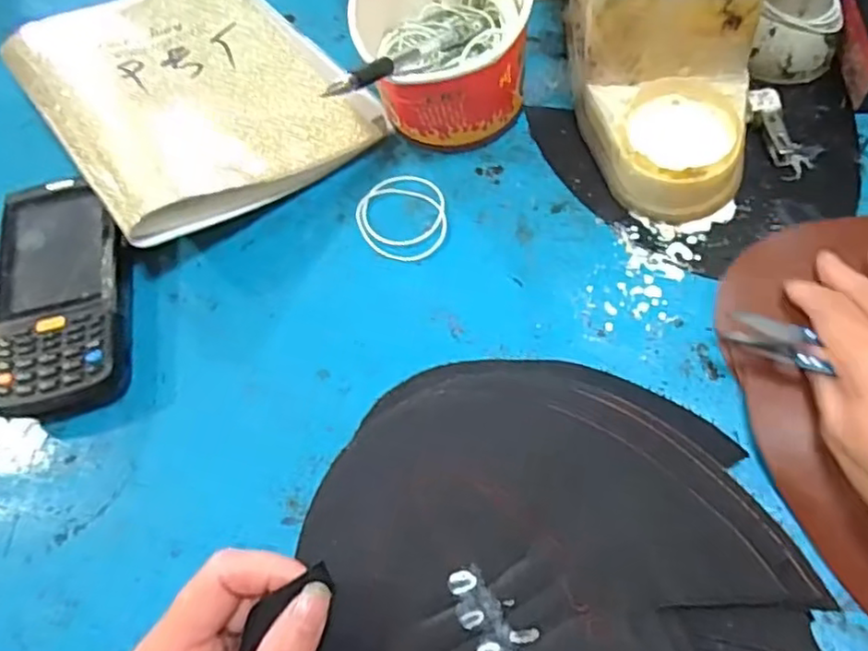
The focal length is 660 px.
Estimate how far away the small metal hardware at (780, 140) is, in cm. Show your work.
Edge pixels: (751, 89), (800, 178)
Real size across the line of sight: about 6.5 cm
Size in pixels = sqrt((800 - 751)^2 + (178 - 89)^2) = 102 px
Distance from the camera = focal length * real size / size in pixels = 660 * 6.5 / 102 = 42.1 cm
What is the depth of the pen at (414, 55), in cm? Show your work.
Edge pixels: (322, 95), (488, 26)
Real size across the line of sight: about 10.4 cm
Size in pixels = sqrt((488 - 322)^2 + (95 - 26)^2) = 180 px
Distance from the camera = focal length * real size / size in pixels = 660 * 10.4 / 180 = 38.1 cm
